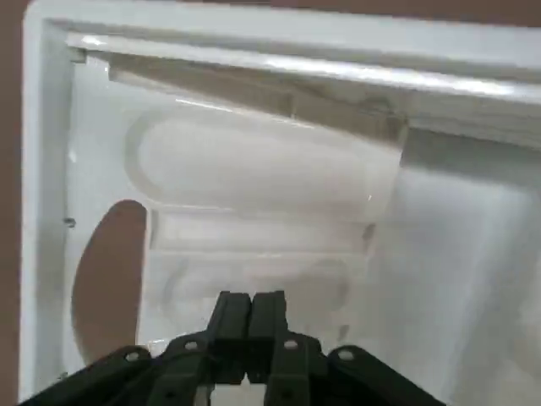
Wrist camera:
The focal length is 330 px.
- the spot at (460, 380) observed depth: 11.5 inches
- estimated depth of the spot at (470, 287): 11.0 inches
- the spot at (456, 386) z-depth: 11.6 inches
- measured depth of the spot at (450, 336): 11.4 inches
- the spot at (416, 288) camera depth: 11.5 inches
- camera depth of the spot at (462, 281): 11.0 inches
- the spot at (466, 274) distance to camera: 11.0 inches
